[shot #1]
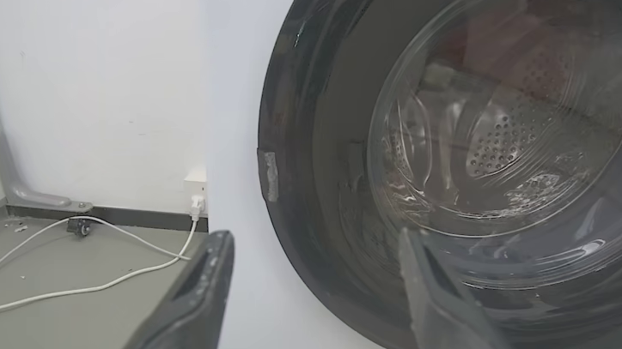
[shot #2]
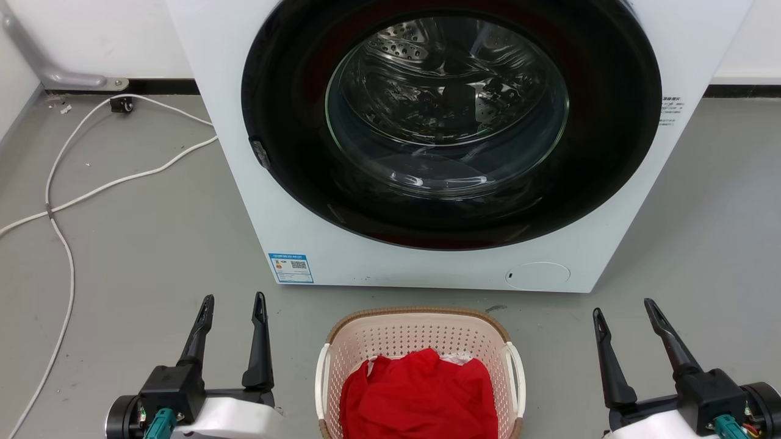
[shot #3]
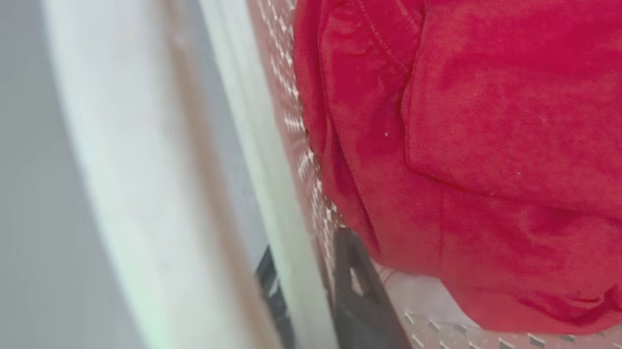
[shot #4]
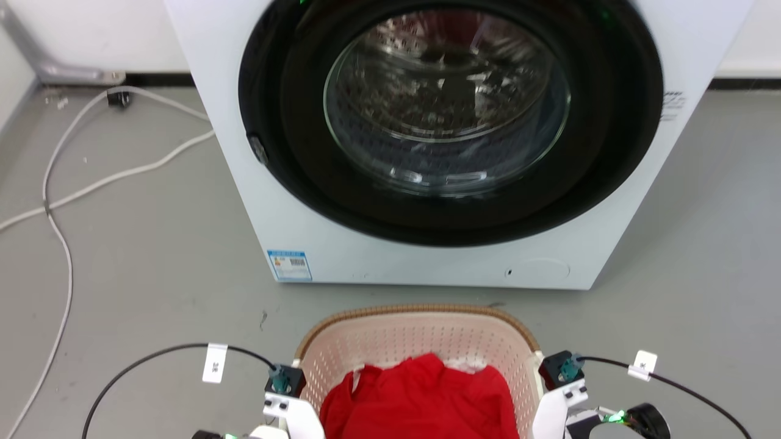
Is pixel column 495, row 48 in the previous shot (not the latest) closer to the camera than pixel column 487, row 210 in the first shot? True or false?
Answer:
true
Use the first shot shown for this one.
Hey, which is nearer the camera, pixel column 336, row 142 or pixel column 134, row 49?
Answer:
pixel column 336, row 142
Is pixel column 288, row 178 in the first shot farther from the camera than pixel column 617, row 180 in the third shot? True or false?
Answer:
true
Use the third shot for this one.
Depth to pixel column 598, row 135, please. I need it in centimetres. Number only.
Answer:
17
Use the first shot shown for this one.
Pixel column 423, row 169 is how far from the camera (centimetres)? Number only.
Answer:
45
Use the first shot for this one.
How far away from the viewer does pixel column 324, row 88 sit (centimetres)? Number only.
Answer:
36
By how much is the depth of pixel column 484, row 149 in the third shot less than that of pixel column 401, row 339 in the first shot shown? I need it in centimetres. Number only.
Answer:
28
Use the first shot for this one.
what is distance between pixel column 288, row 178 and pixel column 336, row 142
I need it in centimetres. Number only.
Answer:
5
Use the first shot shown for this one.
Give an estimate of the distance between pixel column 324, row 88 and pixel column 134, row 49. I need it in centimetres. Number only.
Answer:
79
